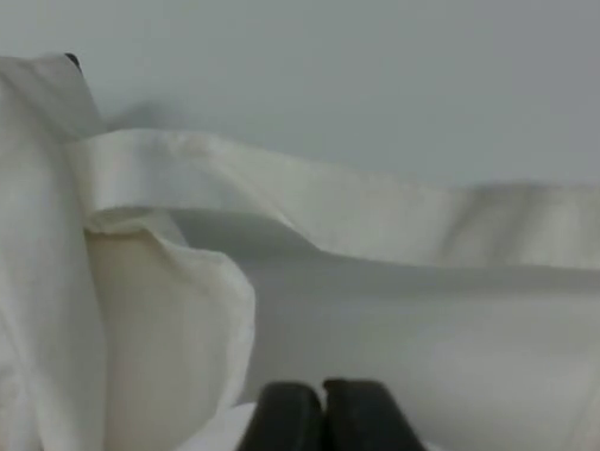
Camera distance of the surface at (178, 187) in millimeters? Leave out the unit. 308
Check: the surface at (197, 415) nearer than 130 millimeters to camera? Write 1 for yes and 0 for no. 0
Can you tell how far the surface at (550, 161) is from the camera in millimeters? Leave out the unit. 433
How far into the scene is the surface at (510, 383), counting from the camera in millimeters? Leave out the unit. 337
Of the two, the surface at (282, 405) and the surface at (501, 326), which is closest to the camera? surface at (282, 405)
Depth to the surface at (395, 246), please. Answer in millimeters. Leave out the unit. 319
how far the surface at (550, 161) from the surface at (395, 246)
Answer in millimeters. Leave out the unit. 139
